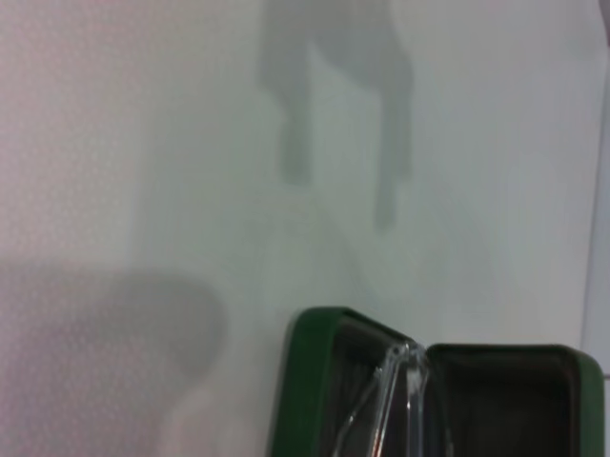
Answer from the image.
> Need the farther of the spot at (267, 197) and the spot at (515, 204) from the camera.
The spot at (515, 204).
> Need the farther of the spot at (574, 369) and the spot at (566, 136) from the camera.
The spot at (566, 136).
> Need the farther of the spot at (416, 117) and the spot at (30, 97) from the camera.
The spot at (416, 117).
